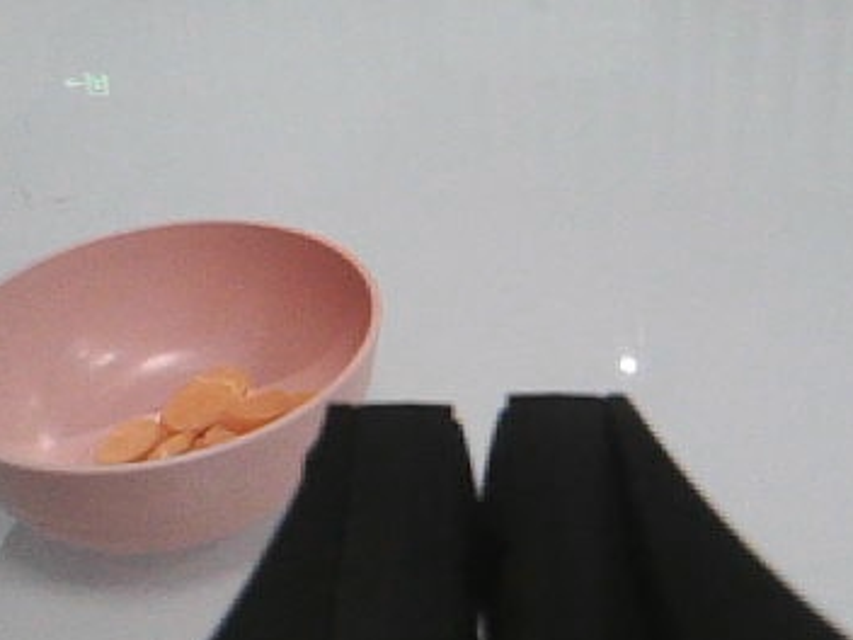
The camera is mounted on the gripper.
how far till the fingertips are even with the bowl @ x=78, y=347 10.3 in
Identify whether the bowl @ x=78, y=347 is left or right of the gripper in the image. left
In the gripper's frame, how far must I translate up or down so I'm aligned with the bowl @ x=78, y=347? 5.2 in down
